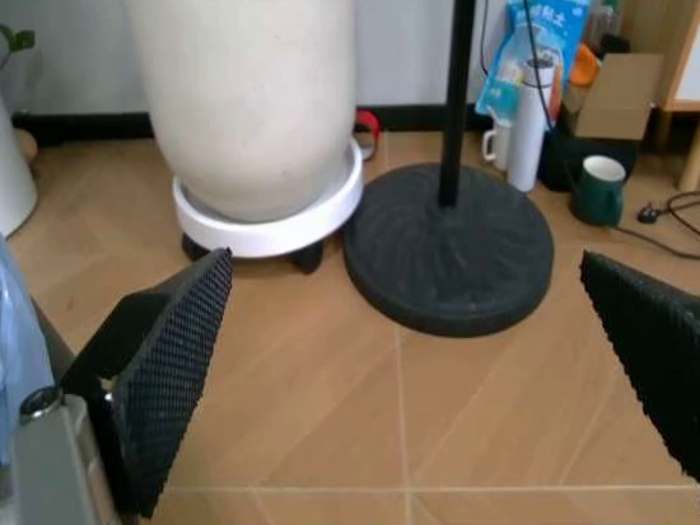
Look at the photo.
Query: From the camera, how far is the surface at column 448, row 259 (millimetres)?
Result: Approximately 745 millimetres.
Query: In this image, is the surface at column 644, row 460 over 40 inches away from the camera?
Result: No
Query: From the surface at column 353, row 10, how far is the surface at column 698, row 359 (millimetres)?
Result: Around 728 millimetres.
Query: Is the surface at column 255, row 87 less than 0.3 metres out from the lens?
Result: No
